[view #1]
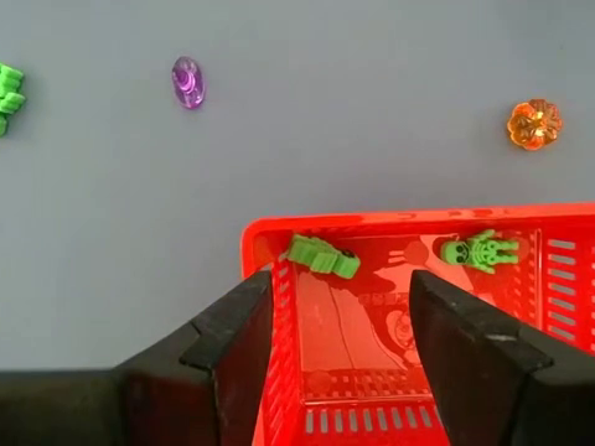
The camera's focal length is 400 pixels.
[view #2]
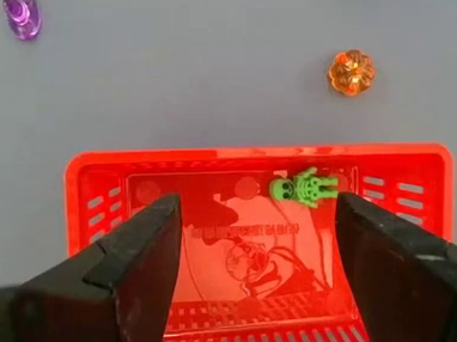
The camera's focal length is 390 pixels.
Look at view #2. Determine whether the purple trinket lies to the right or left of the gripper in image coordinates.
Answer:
Left
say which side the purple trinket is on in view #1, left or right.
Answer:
Left
